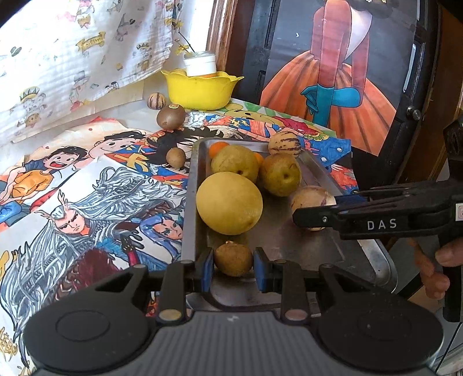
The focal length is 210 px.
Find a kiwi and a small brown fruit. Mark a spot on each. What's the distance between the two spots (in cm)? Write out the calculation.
Kiwi: at (171, 116), depth ~ 36.7 cm
Small brown fruit: at (176, 157), depth ~ 26.9 cm
Gap in the image plane ~ 10.8 cm
Depth gap = 36.7 - 26.9 = 9.8 cm
Total distance = sqrt(gap in the image plane**2 + depth gap**2) = sqrt(10.8**2 + 9.8**2) = 14.6 cm
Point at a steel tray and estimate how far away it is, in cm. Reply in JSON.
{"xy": [289, 237], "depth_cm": 20.7}
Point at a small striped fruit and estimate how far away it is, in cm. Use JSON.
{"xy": [156, 100], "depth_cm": 48.6}
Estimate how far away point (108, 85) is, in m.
0.338
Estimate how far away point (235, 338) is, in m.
0.050
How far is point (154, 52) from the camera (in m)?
0.410
